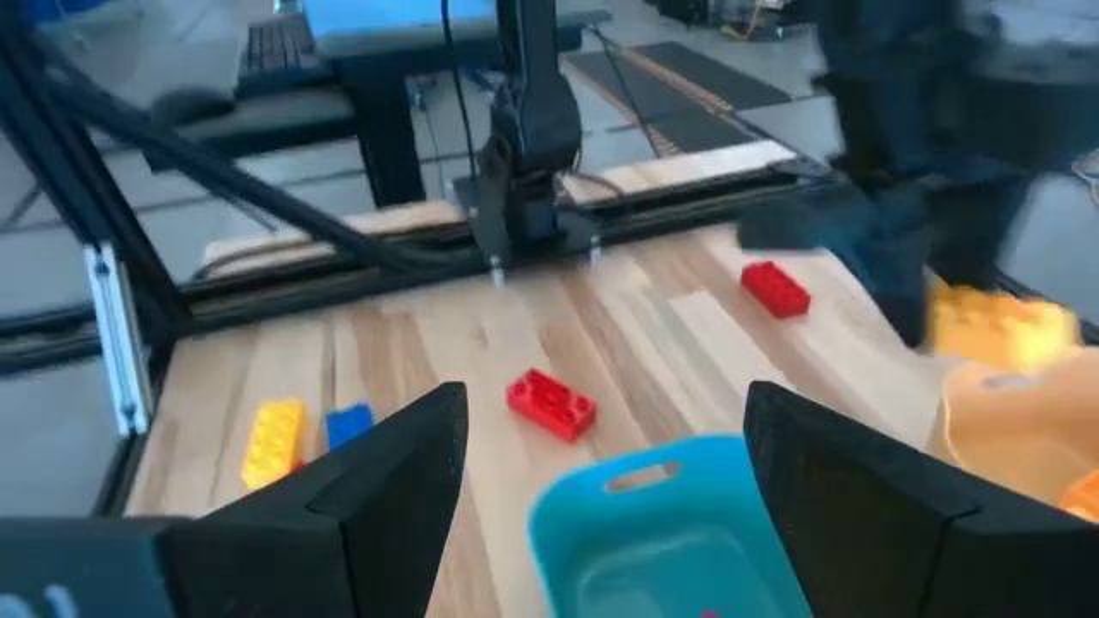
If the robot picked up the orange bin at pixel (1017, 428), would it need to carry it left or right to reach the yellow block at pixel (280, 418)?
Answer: Left.
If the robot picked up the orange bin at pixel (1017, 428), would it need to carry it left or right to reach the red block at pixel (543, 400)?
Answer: Left.
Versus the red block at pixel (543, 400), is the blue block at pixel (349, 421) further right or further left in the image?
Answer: Left.
